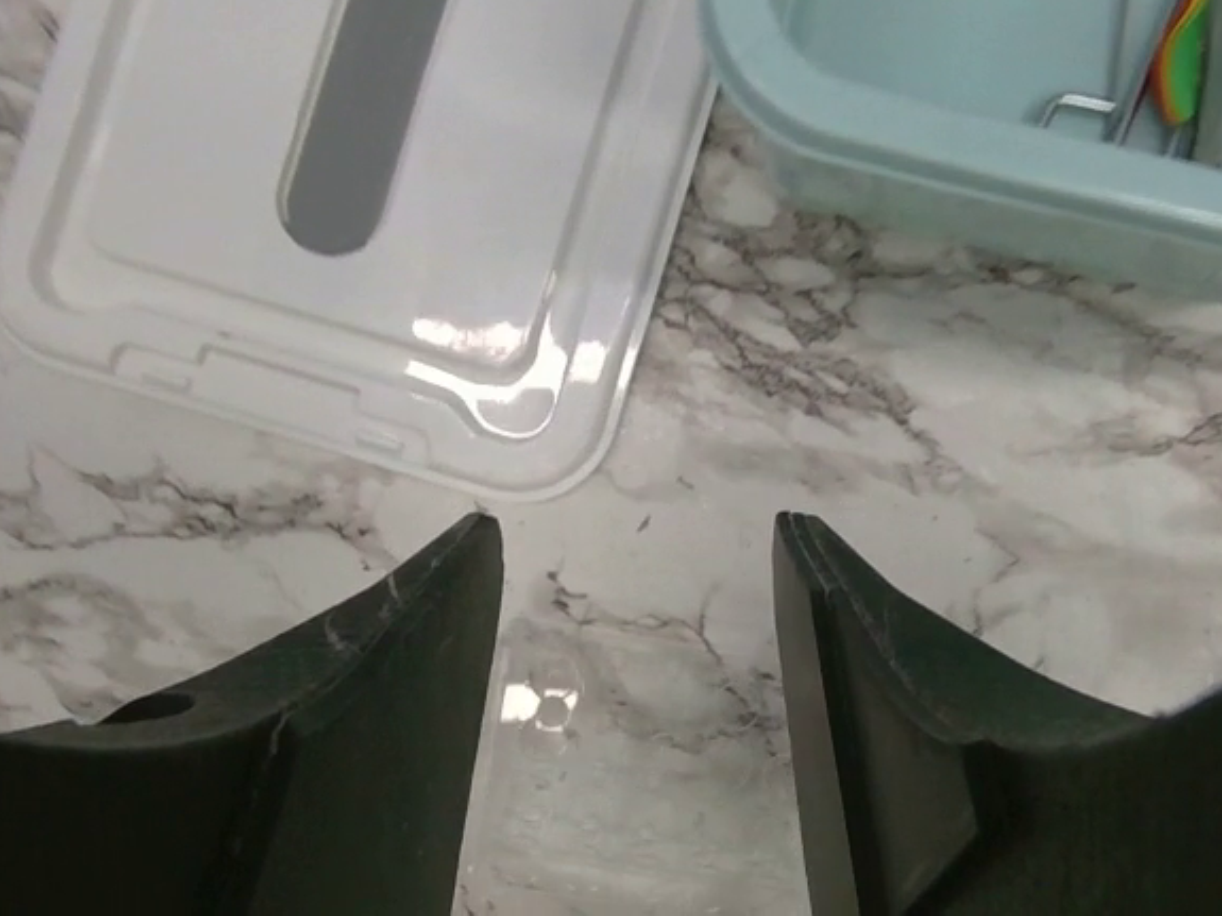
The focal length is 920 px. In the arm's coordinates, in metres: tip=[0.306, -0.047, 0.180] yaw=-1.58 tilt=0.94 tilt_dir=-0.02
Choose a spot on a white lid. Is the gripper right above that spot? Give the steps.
White lid: pixel (430, 347)
Going straight down, the gripper lands at: (652, 505)
Gap right in the image ≈ -0.071 m
Gap up in the image ≈ 0.051 m
Image right, in the arm's axes = (cos(yaw), sin(yaw)) = (cos(-1.58), sin(-1.58)) = (-0.009, -1.000)
Image up, in the arm's axes = (-sin(yaw), cos(yaw)) = (1.000, -0.009)
Move = gap right * image right + gap up * image up = -0.071 * (-0.009, -1.000) + 0.051 * (1.000, -0.009) = (0.052, 0.071) m
Goal = tip + move = (0.306, -0.047) + (0.052, 0.071) = (0.358, 0.024) m
Distance to move = sqrt(0.052^2 + 0.071^2) = 0.088 m
Lined up (within 0.02 m)? 0.088 >= 0.02, so no
